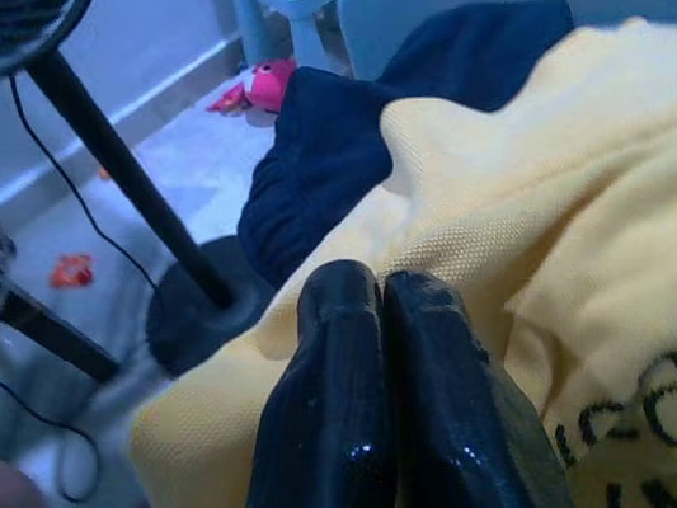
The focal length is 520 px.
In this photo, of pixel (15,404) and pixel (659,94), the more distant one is pixel (15,404).
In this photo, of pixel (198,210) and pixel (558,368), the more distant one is pixel (198,210).
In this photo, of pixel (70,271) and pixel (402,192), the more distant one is pixel (70,271).
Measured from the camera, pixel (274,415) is 0.063 m away.
